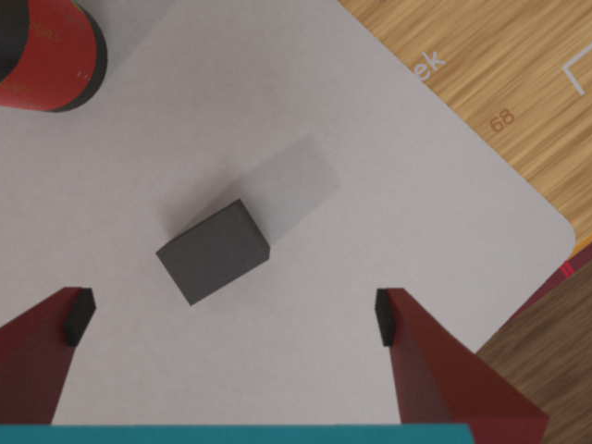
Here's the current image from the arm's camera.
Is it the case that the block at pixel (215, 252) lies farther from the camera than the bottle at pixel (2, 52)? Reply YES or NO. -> YES
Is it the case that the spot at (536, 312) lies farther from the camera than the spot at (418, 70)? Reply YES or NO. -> YES
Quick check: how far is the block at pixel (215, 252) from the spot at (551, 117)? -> 169 mm
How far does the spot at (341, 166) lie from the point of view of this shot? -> 239 mm
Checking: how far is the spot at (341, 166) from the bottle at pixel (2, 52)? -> 143 mm
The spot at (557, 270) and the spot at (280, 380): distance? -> 148 mm
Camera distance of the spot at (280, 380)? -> 254 mm
